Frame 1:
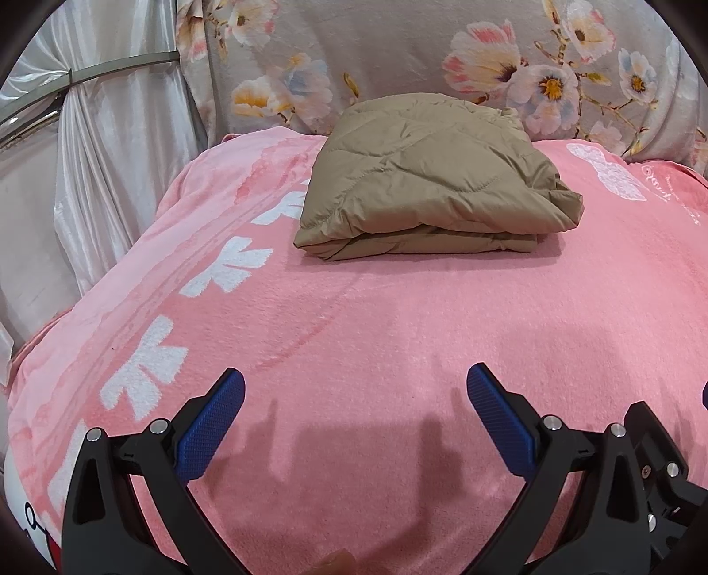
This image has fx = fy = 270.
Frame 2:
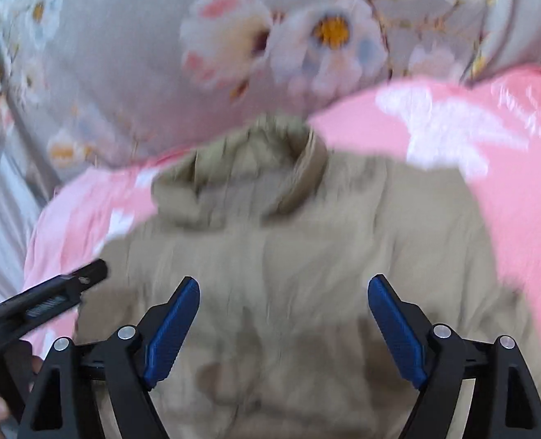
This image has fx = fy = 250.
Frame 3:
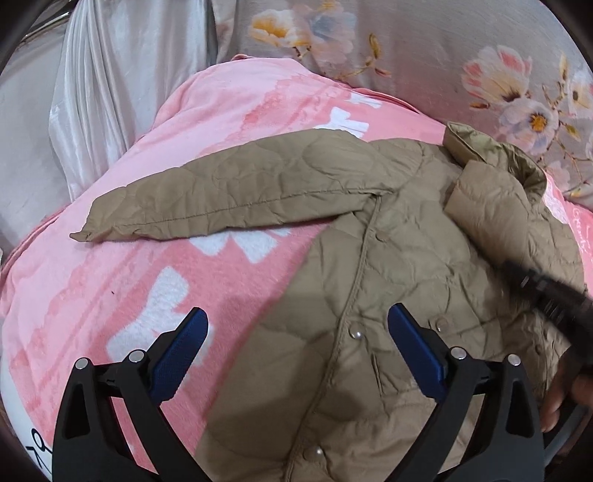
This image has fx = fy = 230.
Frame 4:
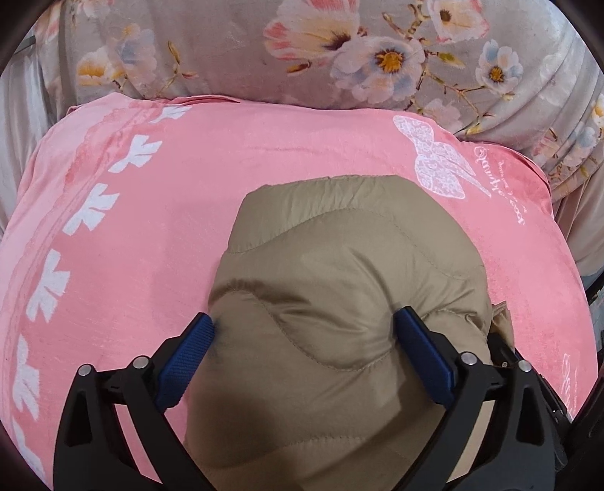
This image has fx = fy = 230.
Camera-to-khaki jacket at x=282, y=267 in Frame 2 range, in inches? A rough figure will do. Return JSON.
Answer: {"result_in": 8}
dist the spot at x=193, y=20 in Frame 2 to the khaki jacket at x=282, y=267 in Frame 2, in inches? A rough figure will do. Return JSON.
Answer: {"result_in": 16}
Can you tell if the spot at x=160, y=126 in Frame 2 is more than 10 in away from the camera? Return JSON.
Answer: {"result": true}
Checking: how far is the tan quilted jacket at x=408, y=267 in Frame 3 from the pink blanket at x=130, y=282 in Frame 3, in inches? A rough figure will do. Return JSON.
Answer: {"result_in": 11}
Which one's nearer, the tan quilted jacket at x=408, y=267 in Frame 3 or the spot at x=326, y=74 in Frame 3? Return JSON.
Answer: {"result": "tan quilted jacket at x=408, y=267 in Frame 3"}
